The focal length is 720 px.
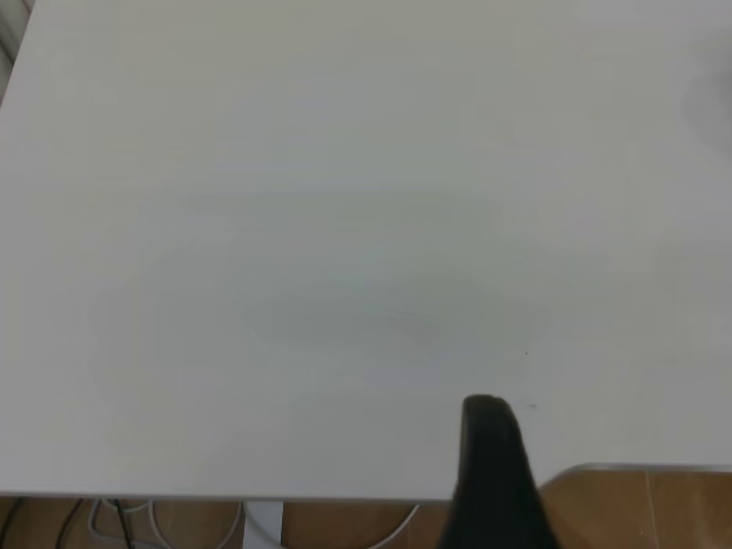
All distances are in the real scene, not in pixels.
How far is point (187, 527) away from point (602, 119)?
0.962 metres

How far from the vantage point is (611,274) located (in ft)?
1.714

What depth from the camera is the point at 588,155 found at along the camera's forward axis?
0.570 metres

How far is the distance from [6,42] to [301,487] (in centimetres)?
50.0

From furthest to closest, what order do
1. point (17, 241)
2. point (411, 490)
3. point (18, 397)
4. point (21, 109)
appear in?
1. point (21, 109)
2. point (17, 241)
3. point (18, 397)
4. point (411, 490)

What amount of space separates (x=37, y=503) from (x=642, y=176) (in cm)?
115.3

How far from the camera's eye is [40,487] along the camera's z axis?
0.465 metres

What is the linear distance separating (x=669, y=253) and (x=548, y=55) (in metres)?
0.203

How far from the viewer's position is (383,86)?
607 millimetres

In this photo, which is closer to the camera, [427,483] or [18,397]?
[427,483]

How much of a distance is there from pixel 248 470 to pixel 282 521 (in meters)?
0.749

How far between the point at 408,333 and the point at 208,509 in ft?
2.784

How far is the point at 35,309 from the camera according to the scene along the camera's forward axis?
1.716 feet

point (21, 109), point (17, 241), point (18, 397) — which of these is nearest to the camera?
point (18, 397)

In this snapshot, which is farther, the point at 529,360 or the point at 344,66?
the point at 344,66

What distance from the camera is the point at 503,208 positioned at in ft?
1.805

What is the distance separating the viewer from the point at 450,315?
51.1cm

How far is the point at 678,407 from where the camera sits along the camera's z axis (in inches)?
18.73

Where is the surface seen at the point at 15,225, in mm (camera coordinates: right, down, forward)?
(-266, -38, 556)

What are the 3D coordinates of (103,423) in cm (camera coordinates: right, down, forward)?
(-17.4, 10.0, 48.3)

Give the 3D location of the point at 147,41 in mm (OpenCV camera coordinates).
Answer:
(-190, -203, 636)

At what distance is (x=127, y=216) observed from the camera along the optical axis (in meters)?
0.556

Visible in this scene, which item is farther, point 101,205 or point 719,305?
point 101,205
